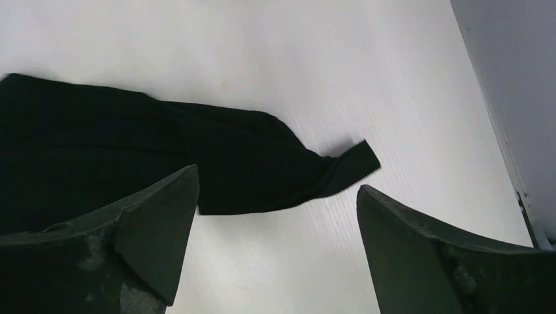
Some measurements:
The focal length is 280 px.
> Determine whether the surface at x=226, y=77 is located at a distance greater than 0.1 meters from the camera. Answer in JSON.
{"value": true}
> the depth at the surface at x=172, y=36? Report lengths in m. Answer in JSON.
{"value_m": 0.273}
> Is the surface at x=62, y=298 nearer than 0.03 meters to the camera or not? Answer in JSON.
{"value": false}
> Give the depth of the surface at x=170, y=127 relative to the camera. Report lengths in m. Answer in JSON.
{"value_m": 0.271}
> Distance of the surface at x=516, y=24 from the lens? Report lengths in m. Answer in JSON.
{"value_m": 0.297}
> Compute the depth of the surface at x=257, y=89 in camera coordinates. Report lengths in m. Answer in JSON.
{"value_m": 0.285}
